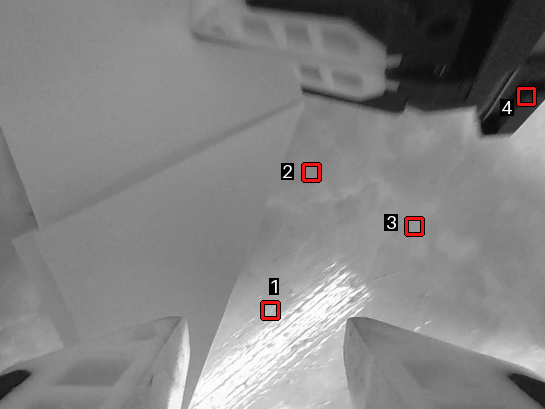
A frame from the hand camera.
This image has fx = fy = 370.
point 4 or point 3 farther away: point 3
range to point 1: 16 cm
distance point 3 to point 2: 6 cm
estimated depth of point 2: 16 cm
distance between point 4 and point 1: 12 cm
